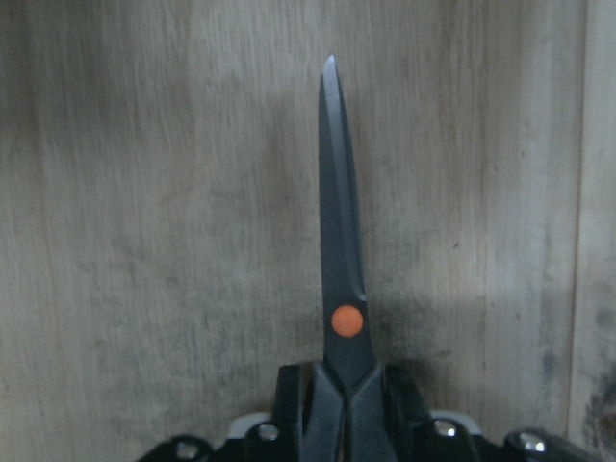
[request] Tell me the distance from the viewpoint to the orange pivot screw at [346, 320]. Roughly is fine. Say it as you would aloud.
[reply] One hundred forty-two millimetres
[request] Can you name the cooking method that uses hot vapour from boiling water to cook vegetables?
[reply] Steaming
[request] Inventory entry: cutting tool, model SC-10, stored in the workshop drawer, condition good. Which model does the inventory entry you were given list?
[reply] Model SC-10
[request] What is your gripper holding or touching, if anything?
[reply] It is at the lower end of a pair of dark scissors, which sits between its fingers.
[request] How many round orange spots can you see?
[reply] One
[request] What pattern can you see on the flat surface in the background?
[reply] It has a streaky wood grain running up and down the view.
